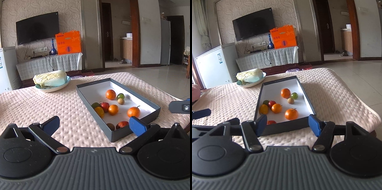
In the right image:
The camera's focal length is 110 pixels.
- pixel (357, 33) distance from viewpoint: 1801 millimetres
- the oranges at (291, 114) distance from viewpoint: 314 millimetres
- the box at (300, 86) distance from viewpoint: 440 millimetres
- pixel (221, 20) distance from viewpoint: 1816 millimetres
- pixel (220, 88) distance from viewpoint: 722 millimetres
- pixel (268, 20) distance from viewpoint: 1810 millimetres
